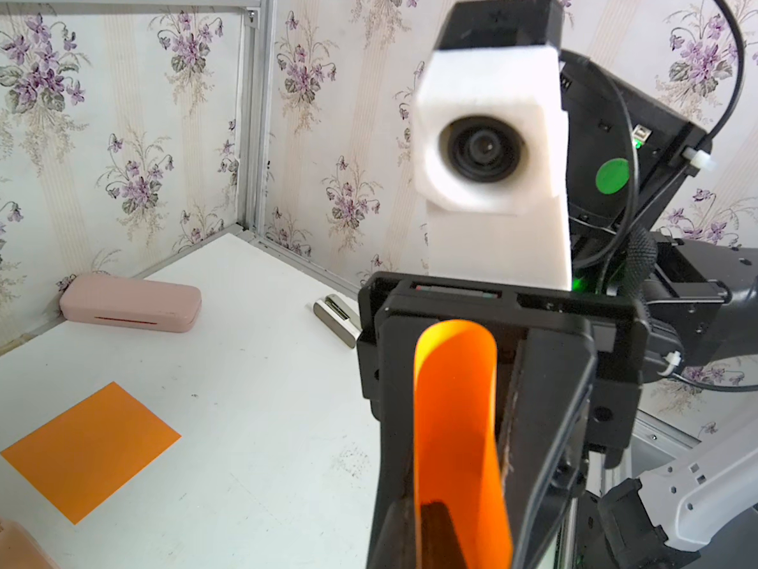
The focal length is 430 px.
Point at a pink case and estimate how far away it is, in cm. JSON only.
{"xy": [131, 302], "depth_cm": 60.7}
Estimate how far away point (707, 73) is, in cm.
55.0
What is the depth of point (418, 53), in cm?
66.9
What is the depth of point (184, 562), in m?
0.42
